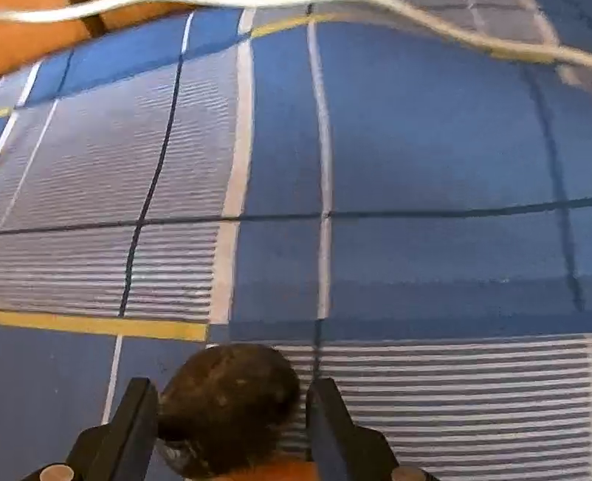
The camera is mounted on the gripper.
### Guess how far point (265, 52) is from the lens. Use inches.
8.5 inches

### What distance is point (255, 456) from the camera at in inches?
4.5 inches

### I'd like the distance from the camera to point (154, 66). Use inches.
9.6 inches

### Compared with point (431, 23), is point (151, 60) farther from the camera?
yes

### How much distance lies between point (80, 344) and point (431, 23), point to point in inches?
8.9 inches

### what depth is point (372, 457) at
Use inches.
3.2 inches

